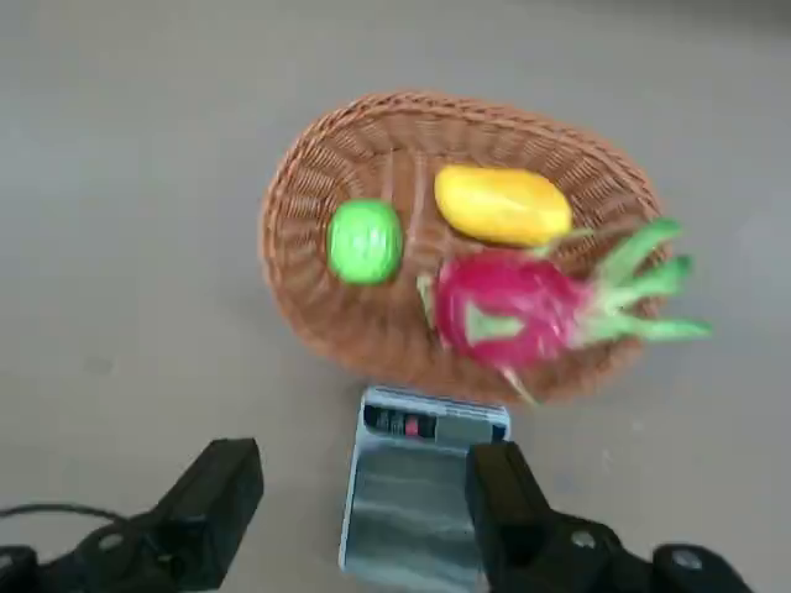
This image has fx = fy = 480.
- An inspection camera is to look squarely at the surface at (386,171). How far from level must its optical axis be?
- 82°
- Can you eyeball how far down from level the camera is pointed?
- 84°
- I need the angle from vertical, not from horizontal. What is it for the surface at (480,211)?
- 70°
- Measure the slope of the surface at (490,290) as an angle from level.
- 39°
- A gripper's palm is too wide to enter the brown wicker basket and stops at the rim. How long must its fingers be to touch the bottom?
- 0.06 m
